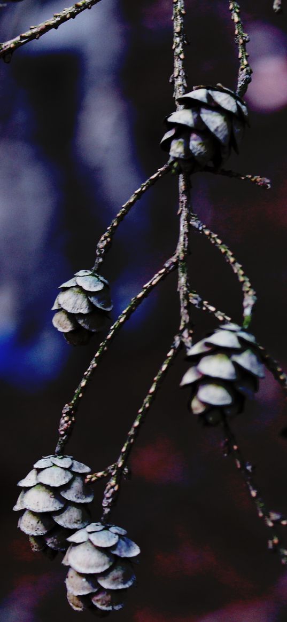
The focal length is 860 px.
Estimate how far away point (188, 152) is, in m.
0.16
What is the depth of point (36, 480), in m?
0.18
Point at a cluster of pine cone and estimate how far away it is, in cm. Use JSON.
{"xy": [76, 534], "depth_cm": 16.6}
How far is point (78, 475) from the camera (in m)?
0.18
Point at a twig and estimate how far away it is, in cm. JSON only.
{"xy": [102, 347], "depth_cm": 17.0}
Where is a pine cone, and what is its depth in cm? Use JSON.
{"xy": [223, 373], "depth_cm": 14.3}
